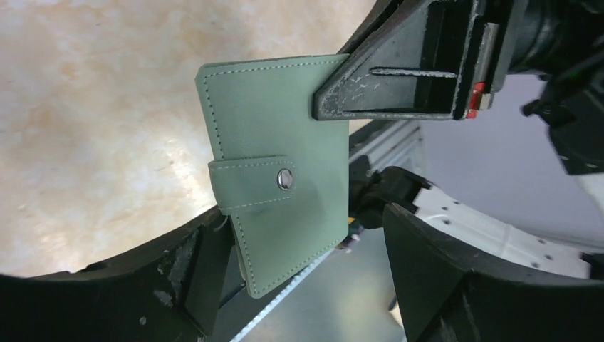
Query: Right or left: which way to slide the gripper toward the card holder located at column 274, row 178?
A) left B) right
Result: A) left
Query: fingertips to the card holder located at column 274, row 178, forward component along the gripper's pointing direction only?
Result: 0.8 cm.
